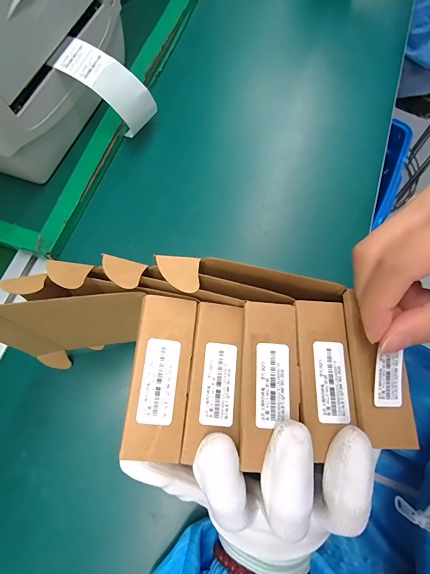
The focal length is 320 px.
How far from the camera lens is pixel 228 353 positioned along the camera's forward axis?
0.550 ft

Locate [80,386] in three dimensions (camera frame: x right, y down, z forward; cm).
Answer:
(-12.1, 8.9, 29.2)

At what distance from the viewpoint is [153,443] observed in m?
0.15

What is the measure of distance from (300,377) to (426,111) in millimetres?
905

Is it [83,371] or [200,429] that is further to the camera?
[83,371]

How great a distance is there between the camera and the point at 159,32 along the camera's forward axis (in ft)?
1.31

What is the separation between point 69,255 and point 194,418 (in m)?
0.45

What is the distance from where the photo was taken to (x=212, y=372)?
6.43 inches

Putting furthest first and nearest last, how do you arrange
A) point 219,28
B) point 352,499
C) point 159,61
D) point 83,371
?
point 219,28, point 159,61, point 83,371, point 352,499

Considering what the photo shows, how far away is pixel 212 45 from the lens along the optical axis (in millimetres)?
571

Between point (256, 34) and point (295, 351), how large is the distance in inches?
23.99

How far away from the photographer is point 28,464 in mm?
261

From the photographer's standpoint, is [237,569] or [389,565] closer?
[237,569]

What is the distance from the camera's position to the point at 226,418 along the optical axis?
0.514 feet

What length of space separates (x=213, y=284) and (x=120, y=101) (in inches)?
9.50

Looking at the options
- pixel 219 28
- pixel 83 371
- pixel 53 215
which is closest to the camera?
pixel 83 371

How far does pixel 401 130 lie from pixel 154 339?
640 mm

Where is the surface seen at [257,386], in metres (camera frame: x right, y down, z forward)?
(0.021, 0.048, 0.156)

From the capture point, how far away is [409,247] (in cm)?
13.6

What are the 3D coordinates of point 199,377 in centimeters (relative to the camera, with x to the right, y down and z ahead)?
(-0.8, 4.5, 16.2)

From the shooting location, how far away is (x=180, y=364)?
6.36 inches

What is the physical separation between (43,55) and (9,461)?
343 mm
